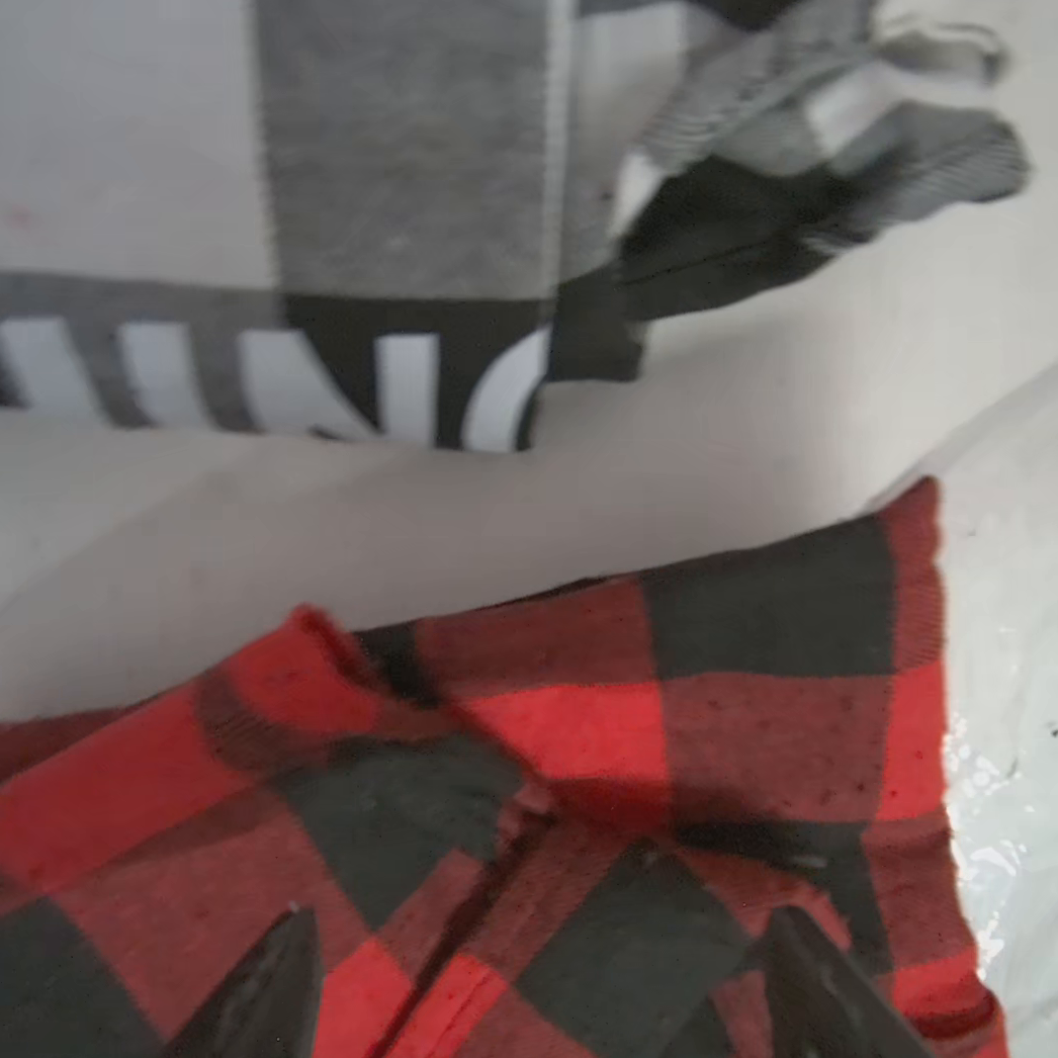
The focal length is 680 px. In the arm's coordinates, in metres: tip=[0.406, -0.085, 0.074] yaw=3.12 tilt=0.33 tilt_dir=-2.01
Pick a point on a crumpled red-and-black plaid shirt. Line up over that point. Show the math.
Crumpled red-and-black plaid shirt: at (109, 888)
Going straight down, the gripper lands at: (435, 707)
Error right in the picture ≈ -0.055 m
Error up in the picture ≈ -0.007 m
Picture right, in the arm's axes = (cos(yaw), sin(yaw)) = (cos(3.12), sin(3.12)) = (-1.000, 0.022)
Picture up, in the arm's axes = (-sin(yaw), cos(yaw)) = (-0.022, -1.000)
Move = error right × picture right + error up × picture up = -0.055 × (-1.000, 0.022) + (-0.007) × (-0.022, -1.000) = (0.055, 0.006) m
Target = tip + move = (0.406, -0.085) + (0.055, 0.006) = (0.461, -0.079) m
Length of the move = √(0.055² + 0.006²) = 0.055 m
Lined up to begin with (within 0.02 m)? 0.055 ≥ 0.02, so no
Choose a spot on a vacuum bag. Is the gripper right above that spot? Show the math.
Vacuum bag: at (1056, 645)
Going straight down, the gripper lands at: (435, 707)
Error right in the picture ≈ 0.152 m
Error up in the picture ≈ 0.006 m
Picture right, in the arm's axes = (cos(yaw), sin(yaw)) = (cos(3.12), sin(3.12)) = (-1.000, 0.022)
Picture up, in the arm's axes = (-sin(yaw), cos(yaw)) = (-0.022, -1.000)
Move = error right × picture right + error up × picture up = 0.152 × (-1.000, 0.022) + 0.006 × (-0.022, -1.000) = (-0.152, -0.003) m
Target = tip + move = (0.406, -0.085) + (-0.152, -0.003) = (0.254, -0.088) m
Length of the move = √((-0.152)² + (-0.003)²) = 0.152 m
Lined up (within 0.02 m)? 0.152 ≥ 0.02, so no
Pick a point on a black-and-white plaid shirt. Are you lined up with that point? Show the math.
Black-and-white plaid shirt: at (152, 99)
Going straight down, the gripper lands at: (435, 707)
Error right in the picture ≈ -0.040 m
Error up in the picture ≈ 0.101 m
Picture right, in the arm's axes = (cos(yaw), sin(yaw)) = (cos(3.12), sin(3.12)) = (-1.000, 0.022)
Picture up, in the arm's axes = (-sin(yaw), cos(yaw)) = (-0.022, -1.000)
Move = error right × picture right + error up × picture up = -0.040 × (-1.000, 0.022) + 0.101 × (-0.022, -1.000) = (0.038, -0.102) m
Target = tip + move = (0.406, -0.085) + (0.038, -0.102) = (0.444, -0.187) m
Length of the move = √(0.038² + (-0.102)²) = 0.109 m
Lined up (within 0.02 m)? 0.109 ≥ 0.02, so no
